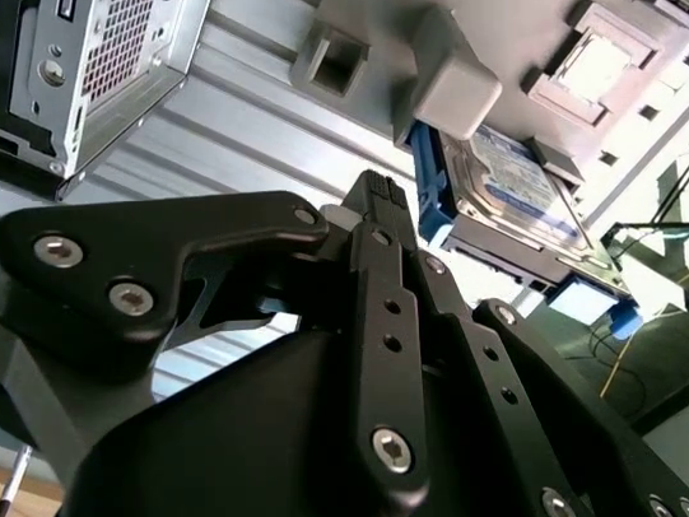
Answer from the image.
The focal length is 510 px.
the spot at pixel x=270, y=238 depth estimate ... 10.2 centimeters
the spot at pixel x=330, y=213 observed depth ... 13.4 centimeters
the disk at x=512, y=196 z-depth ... 26.0 centimeters
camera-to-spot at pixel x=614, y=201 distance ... 38.5 centimeters
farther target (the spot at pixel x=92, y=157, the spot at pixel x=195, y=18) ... the spot at pixel x=195, y=18
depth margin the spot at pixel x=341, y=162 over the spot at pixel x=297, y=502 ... 31.8 centimeters
